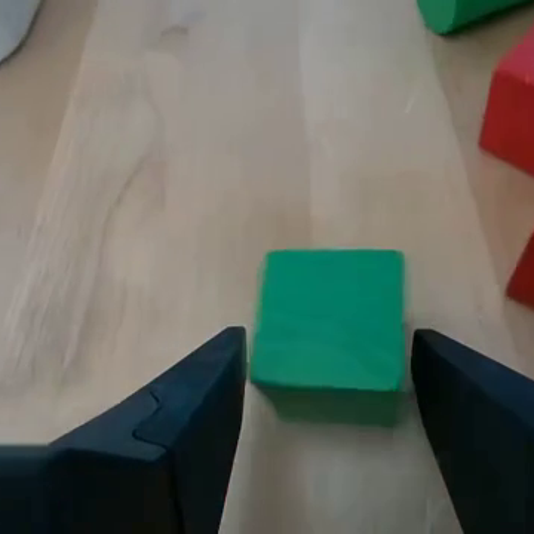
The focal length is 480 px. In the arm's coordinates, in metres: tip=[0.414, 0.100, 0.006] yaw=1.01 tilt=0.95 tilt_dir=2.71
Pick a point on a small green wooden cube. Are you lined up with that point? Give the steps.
Small green wooden cube: at (330, 318)
Going straight down, the gripper lands at: (334, 355)
Gap right in the image ≈ 0.001 m
Gap up in the image ≈ -0.001 m
Image right, in the arm's axes = (cos(yaw), sin(yaw)) = (cos(1.01), sin(1.01)) = (0.532, 0.847)
Image up, in the arm's axes = (-sin(yaw), cos(yaw)) = (-0.847, 0.532)
Move = gap right × image right + gap up × image up = 0.001 × (0.532, 0.847) + (-0.001) × (-0.847, 0.532) = (0.001, 0.000) m
Target = tip + move = (0.414, 0.100) + (0.001, 0.000) = (0.415, 0.100) m
Distance to move = √(0.001² + 0.000²) = 0.001 m
Lined up (within 0.02 m)? 0.001 < 0.02, so yes
